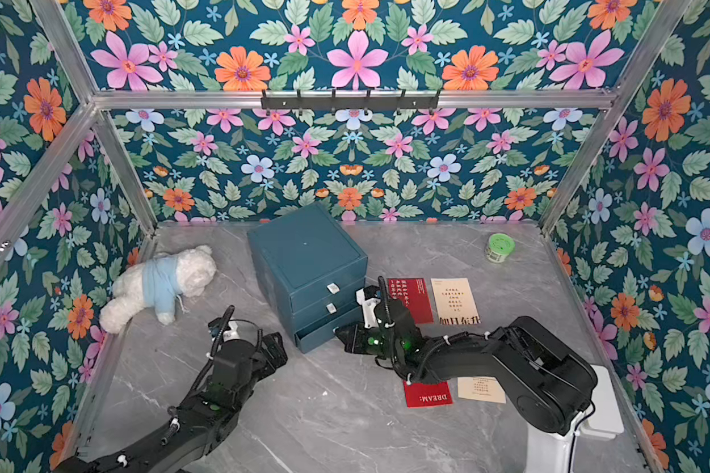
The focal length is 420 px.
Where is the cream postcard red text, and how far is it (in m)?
(454, 299), 1.060 m
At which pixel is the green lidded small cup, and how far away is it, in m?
(500, 245), 1.114 m
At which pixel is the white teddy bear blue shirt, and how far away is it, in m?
(159, 282), 0.993 m
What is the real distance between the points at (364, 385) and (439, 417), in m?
0.168
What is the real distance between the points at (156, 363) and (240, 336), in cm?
28.6
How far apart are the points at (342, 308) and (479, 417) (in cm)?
36.9
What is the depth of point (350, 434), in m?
0.852
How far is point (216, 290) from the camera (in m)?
1.079
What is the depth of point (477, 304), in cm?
104.7
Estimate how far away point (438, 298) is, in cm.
106.2
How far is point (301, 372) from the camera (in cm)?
94.2
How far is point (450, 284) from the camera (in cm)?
108.6
